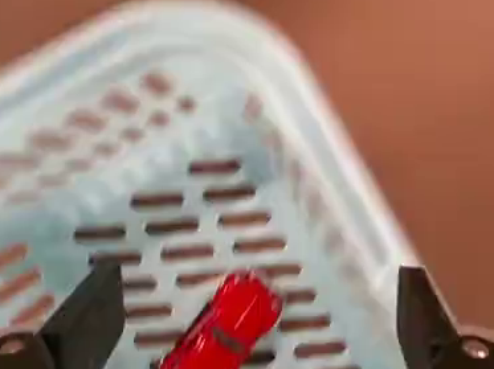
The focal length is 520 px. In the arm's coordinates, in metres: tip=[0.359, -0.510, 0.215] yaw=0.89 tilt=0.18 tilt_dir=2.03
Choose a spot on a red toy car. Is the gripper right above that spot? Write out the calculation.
Red toy car: at (205, 359)
Going straight down, the gripper lands at: (260, 192)
Error right in the image: about -0.038 m
Error up in the image: about -0.109 m
Image right, in the arm's axes = (cos(yaw), sin(yaw)) = (cos(0.89), sin(0.89)) = (0.629, 0.777)
Image up, in the arm's axes = (-sin(yaw), cos(yaw)) = (-0.777, 0.629)
Move = error right * image right + error up * image up = -0.038 * (0.629, 0.777) + (-0.109) * (-0.777, 0.629) = (0.061, -0.098) m
New position = tip + move = (0.359, -0.510) + (0.061, -0.098) = (0.420, -0.608) m
Length of the move = sqrt(0.061^2 + (-0.098)^2) = 0.115 m
Lined up (within 0.02 m)? 0.115 >= 0.02, so no
